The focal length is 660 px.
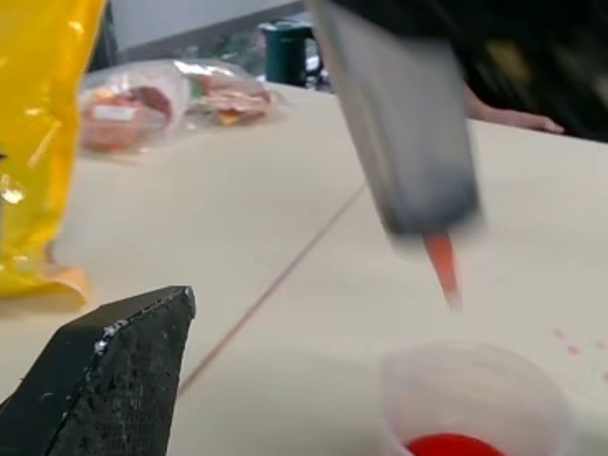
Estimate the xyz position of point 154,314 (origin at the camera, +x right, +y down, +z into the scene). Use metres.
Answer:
(-0.020, 0.012, 0.089)

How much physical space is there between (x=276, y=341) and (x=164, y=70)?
1.280ft

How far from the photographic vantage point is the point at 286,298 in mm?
443

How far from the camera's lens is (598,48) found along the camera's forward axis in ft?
0.62

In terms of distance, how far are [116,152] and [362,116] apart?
47.4 centimetres

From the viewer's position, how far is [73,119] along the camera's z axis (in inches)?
17.57

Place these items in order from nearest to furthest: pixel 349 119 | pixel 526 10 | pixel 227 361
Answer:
1. pixel 526 10
2. pixel 349 119
3. pixel 227 361

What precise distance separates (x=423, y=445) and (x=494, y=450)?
0.03 metres

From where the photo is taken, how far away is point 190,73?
711mm

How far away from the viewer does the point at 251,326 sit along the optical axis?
417mm

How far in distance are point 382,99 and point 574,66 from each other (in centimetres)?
6.1

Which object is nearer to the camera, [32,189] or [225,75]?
[32,189]

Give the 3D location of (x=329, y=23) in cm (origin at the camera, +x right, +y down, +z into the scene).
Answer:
(0.7, -5.5, 17.8)

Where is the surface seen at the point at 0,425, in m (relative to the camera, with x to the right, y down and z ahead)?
(-0.029, 0.019, 0.064)

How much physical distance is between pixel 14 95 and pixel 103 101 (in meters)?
0.21

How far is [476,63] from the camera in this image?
0.641 ft

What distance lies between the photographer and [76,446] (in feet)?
0.21

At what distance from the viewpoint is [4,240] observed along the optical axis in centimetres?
41.6

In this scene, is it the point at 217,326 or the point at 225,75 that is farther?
the point at 225,75

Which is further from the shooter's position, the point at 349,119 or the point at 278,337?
the point at 278,337

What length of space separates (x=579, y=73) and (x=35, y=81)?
0.35m

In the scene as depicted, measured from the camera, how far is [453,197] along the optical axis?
21.0 centimetres

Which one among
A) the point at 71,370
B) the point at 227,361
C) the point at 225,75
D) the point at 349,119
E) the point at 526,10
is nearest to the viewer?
the point at 71,370
